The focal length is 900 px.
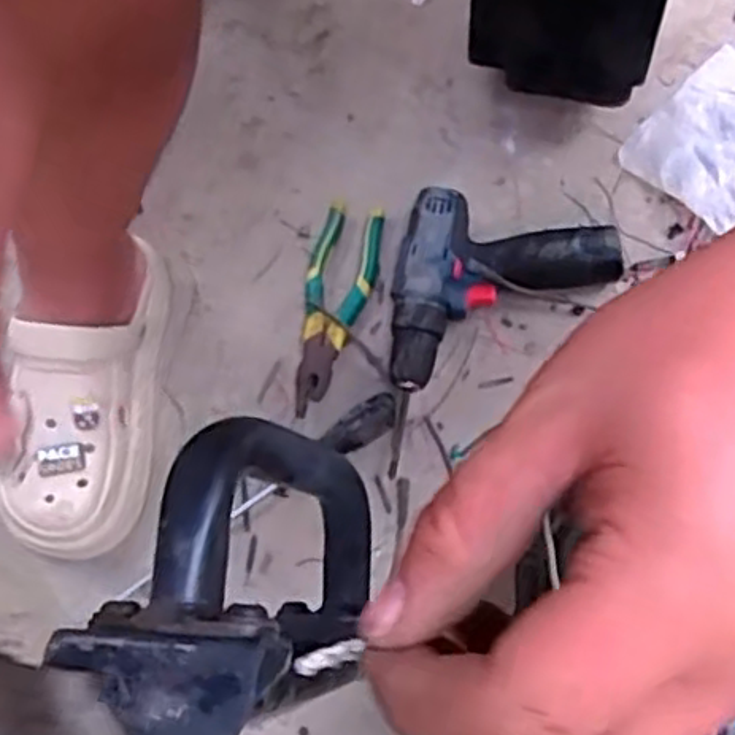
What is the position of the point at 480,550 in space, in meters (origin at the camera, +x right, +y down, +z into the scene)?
(0.024, 0.038, 0.190)

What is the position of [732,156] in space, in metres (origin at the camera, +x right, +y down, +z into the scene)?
(0.350, -0.203, 0.816)

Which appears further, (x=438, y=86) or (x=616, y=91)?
(x=438, y=86)

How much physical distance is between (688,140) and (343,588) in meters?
0.640

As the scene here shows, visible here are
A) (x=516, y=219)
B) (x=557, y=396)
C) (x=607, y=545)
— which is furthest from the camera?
(x=516, y=219)

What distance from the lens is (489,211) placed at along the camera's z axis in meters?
0.833

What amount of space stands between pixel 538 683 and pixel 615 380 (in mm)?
60

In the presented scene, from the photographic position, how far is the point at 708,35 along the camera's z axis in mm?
871

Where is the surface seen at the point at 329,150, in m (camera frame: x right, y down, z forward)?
(-0.036, -0.211, 0.863)

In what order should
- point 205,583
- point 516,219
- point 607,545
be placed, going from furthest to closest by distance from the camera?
point 516,219, point 205,583, point 607,545

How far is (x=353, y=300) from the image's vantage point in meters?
0.798

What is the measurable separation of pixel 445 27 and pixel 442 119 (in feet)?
0.374

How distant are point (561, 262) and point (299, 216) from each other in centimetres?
25.2

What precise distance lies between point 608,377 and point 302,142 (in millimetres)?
735

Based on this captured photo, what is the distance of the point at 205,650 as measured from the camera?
0.732 feet

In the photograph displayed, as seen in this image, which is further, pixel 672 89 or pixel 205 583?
pixel 672 89

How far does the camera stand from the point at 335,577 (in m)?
0.363

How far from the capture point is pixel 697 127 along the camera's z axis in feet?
2.717

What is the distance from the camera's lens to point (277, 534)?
76.2cm

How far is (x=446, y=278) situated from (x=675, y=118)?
0.297m

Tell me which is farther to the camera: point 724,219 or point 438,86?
point 438,86

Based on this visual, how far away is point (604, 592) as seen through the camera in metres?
0.160

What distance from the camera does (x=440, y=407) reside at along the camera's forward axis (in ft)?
2.550
